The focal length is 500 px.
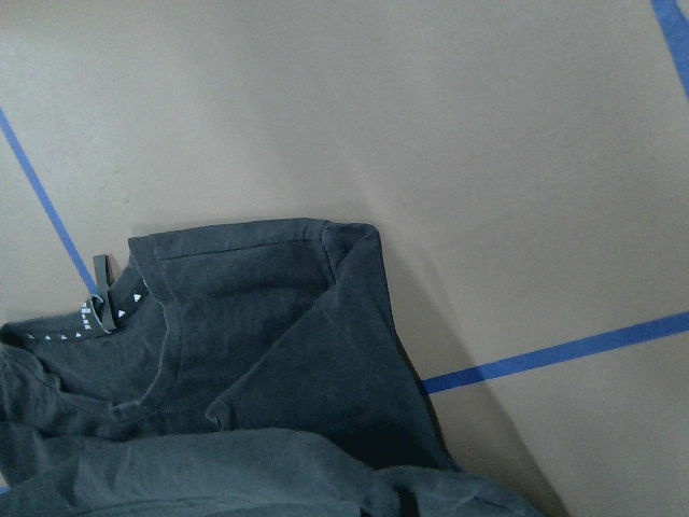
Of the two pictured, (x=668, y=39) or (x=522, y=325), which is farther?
(x=522, y=325)

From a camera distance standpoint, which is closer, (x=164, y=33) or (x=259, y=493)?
(x=259, y=493)

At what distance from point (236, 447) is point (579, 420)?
0.609ft

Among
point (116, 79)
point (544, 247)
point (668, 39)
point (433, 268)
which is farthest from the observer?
point (116, 79)

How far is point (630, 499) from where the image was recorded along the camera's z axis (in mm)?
271

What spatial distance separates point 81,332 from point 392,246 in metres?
0.272

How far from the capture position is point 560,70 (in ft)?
0.750

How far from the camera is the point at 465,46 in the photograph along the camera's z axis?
9.49 inches

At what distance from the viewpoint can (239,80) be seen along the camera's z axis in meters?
0.291

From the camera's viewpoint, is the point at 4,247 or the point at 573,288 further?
the point at 4,247

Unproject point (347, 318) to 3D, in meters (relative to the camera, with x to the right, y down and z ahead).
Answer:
(0.001, 0.035, 0.285)

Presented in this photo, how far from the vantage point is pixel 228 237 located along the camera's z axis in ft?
1.035

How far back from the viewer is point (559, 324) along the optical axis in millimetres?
259

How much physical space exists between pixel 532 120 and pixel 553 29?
0.131 feet

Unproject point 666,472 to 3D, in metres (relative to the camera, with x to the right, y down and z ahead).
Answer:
(0.168, 0.113, 0.260)

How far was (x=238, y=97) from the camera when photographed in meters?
0.294

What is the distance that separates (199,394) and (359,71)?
0.831 ft

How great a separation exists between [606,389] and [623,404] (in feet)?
0.037

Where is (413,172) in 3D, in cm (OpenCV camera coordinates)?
(3.7, -4.5, 26.7)

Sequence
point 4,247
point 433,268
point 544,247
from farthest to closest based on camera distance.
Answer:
point 4,247
point 433,268
point 544,247

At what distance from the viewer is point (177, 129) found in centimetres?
31.6

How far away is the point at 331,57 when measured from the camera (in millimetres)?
267

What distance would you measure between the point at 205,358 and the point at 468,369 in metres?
0.184
